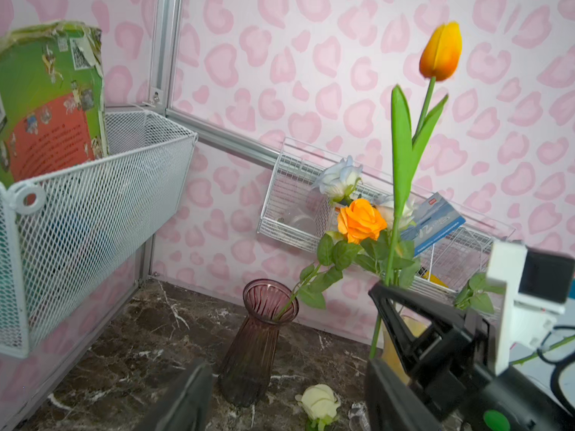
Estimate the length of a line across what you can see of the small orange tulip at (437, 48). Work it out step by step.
Actual size ≈ 3.1 cm
Edges: (426, 45), (459, 56)
Size in pixels = sqrt((459 - 426)^2 + (56 - 45)^2) = 35 px
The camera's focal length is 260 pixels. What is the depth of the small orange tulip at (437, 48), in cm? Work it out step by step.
Distance from the camera = focal length * actual size / size in pixels = 260 * 3.1 / 35 = 23.0 cm
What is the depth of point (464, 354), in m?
0.198
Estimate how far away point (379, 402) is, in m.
0.083
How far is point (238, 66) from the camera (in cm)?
50.3
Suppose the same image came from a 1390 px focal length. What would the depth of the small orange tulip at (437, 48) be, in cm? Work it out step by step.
Distance from the camera = focal length * actual size / size in pixels = 1390 * 3.1 / 35 = 123.1 cm
